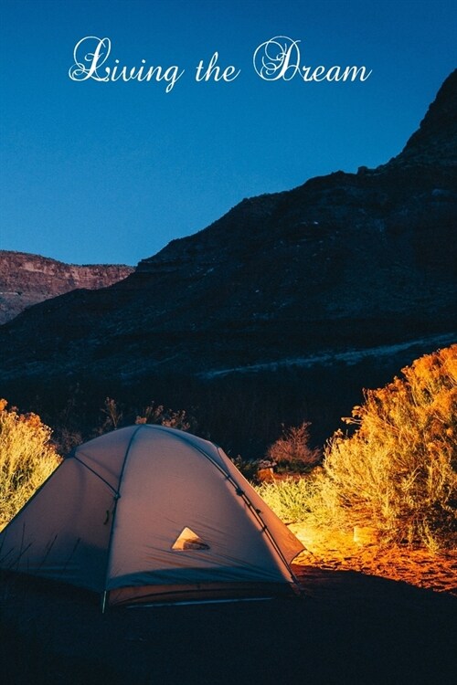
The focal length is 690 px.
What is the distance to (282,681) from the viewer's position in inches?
149

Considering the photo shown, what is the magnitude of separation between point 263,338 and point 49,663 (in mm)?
39018

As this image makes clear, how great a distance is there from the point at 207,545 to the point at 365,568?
159 cm

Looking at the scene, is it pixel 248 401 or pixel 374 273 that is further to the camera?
pixel 374 273

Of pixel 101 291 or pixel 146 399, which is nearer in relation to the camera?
pixel 146 399

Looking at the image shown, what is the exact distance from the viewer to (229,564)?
5.68m

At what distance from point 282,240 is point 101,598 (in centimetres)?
4880

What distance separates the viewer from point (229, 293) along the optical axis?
5006 cm

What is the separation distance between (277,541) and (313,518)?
5.82ft

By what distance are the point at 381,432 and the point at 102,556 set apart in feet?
11.4

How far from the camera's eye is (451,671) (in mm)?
3945

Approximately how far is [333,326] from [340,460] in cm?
3453

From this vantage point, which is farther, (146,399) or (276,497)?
(146,399)

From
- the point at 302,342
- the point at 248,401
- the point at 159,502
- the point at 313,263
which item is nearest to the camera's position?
the point at 159,502

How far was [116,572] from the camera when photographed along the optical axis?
5.35m

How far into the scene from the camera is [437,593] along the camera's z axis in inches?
215

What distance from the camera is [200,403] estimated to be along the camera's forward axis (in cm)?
2230

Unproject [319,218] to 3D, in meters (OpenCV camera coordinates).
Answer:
(6.95, -9.47, 52.69)

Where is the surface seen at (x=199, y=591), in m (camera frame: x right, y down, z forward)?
(-0.23, 2.00, 5.54)

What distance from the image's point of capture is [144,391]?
26531 millimetres

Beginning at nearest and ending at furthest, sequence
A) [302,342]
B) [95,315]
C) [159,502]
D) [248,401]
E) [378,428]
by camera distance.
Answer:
[159,502] → [378,428] → [248,401] → [302,342] → [95,315]

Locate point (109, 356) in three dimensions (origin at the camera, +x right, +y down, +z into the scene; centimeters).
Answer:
(-829, 98, 4788)

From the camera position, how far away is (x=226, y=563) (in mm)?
5676
